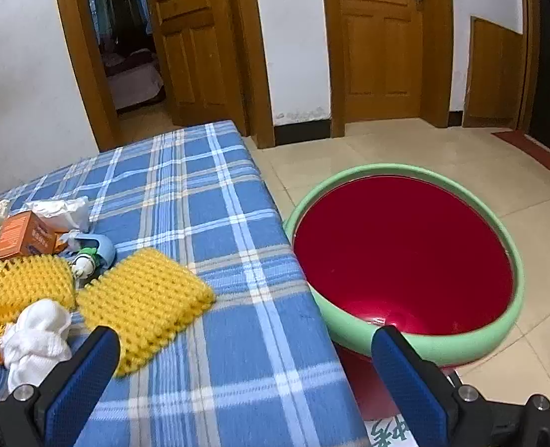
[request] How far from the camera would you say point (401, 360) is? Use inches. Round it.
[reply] Roughly 3in.
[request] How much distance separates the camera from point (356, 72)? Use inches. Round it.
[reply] Roughly 71in.
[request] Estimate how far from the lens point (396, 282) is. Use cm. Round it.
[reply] Roughly 43cm.
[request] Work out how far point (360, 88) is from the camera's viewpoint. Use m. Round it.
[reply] Roughly 1.87m.
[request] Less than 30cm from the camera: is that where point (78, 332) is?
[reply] Yes.
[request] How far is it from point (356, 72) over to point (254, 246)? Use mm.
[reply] Roughly 1942mm.
